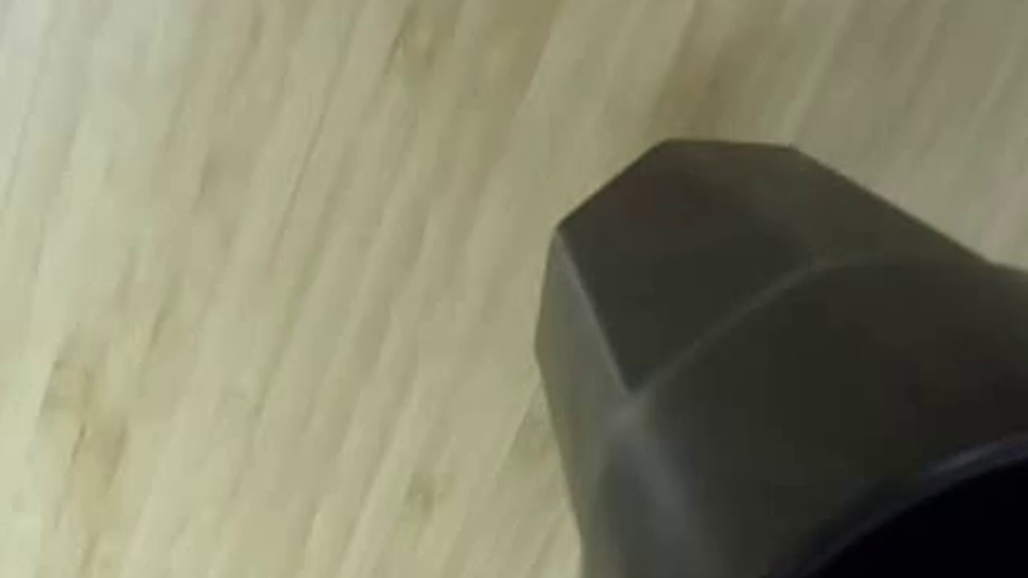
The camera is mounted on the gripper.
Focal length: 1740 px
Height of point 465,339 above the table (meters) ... 0.000
